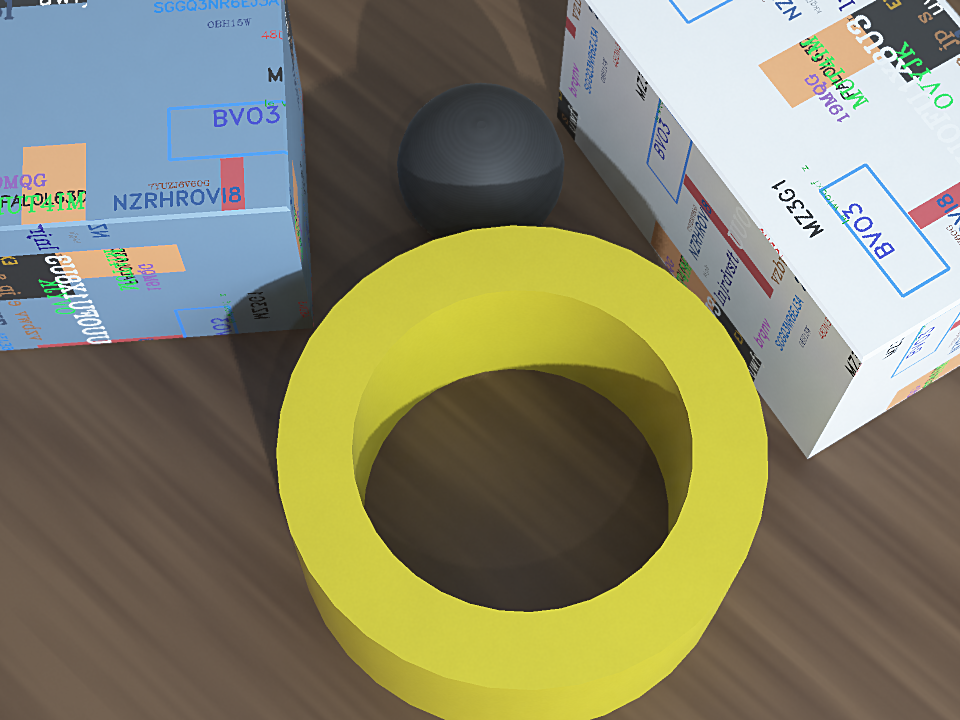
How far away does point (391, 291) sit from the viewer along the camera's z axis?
0.394 metres

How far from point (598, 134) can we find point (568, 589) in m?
0.119

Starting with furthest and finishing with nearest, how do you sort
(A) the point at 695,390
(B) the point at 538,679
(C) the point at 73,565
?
1. (C) the point at 73,565
2. (A) the point at 695,390
3. (B) the point at 538,679

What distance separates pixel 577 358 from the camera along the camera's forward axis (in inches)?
16.68

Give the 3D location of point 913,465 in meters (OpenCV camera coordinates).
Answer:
(0.109, 0.027, 0.429)

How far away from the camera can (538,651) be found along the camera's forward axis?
1.187 feet

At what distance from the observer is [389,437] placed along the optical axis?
16.97 inches

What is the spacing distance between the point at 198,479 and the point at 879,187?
0.180 metres

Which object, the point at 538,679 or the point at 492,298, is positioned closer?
the point at 538,679

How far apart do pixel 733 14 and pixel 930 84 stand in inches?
1.92

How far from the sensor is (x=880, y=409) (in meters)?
0.428

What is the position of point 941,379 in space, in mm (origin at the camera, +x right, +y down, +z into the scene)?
(119, 5, 438)

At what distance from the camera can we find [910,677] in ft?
1.341

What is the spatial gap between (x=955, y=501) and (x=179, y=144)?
209 millimetres

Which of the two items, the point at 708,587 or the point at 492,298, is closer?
the point at 708,587

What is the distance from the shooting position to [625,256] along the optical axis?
0.398 metres

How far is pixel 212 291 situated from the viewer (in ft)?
1.366
